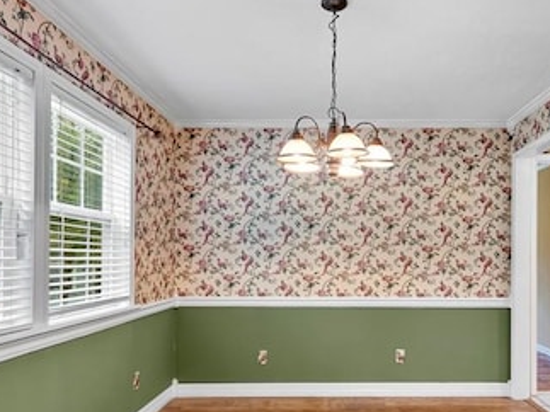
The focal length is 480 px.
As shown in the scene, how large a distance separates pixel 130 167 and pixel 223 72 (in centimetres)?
94

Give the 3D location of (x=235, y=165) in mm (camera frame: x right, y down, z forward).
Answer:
(-321, -335, 4471)

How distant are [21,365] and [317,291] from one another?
253cm

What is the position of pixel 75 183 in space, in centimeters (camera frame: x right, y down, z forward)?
(-113, -11, 299)

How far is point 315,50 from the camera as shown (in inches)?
116

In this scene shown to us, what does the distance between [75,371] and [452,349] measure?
3.01 m

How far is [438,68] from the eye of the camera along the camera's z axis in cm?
314

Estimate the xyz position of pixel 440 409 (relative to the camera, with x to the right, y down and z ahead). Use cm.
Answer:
(136, 167, 365)

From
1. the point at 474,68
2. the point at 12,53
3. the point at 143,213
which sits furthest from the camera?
the point at 143,213

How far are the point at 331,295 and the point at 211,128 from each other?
6.06 ft

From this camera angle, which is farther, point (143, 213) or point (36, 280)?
point (143, 213)

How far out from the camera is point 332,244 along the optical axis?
169 inches

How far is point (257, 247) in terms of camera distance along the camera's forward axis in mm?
4380

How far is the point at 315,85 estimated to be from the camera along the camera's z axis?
3.54 metres

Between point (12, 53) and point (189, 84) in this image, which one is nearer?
point (12, 53)

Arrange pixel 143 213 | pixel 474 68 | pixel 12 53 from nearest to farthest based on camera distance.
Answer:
pixel 12 53 < pixel 474 68 < pixel 143 213

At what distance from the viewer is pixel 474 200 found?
13.7ft

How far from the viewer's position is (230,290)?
14.4ft

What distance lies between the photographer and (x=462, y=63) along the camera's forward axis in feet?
10.0

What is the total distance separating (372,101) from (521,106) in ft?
4.05

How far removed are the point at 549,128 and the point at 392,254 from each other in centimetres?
160

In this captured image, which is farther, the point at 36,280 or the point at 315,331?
the point at 315,331

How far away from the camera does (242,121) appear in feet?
14.6
